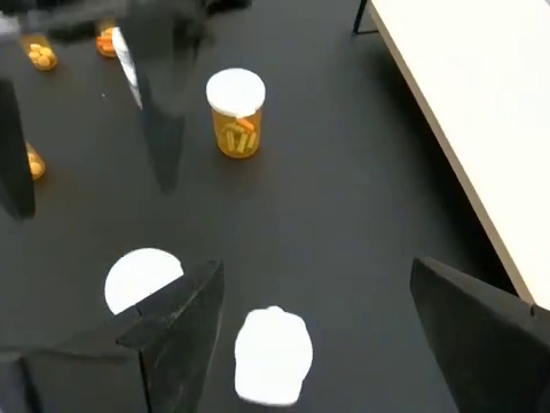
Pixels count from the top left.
camera to the spot at 157,119 distance pls
Answer in inches. Tell me briefly. -> Around 6.3 inches.
Is the camera more than 5 inches away from the white-capped bottle seen at 273,352? Yes or no? -> yes
Pick the farther one: the spot at 18,345 or the spot at 316,103. Answer in a sentence. -> I think the spot at 316,103.
